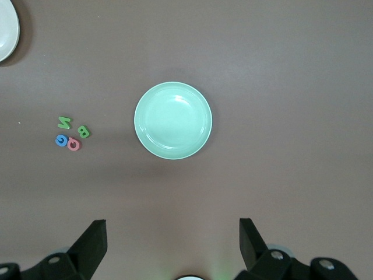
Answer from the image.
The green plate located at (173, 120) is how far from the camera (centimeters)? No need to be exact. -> 59
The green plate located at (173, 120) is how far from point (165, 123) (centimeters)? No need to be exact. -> 2
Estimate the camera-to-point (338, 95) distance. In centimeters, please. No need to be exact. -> 58
